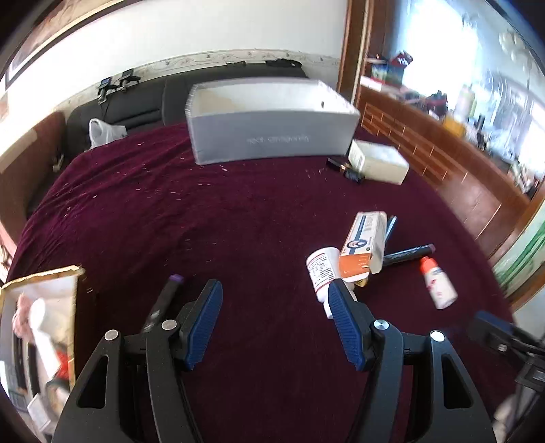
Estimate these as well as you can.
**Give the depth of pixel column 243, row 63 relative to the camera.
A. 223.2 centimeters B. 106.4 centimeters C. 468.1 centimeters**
B.

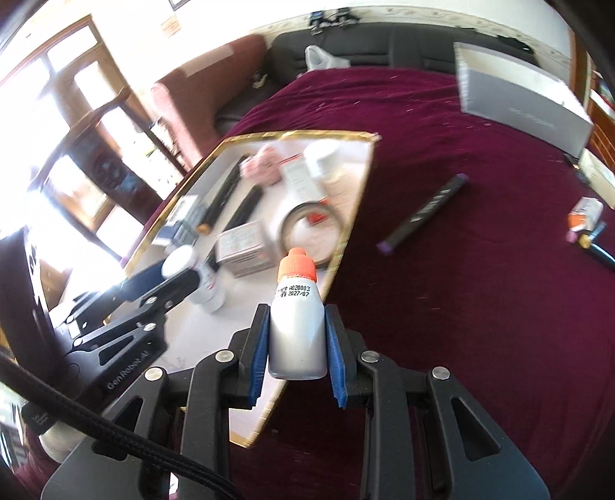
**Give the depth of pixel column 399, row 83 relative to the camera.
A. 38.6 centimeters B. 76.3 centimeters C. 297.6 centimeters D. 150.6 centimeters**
A.

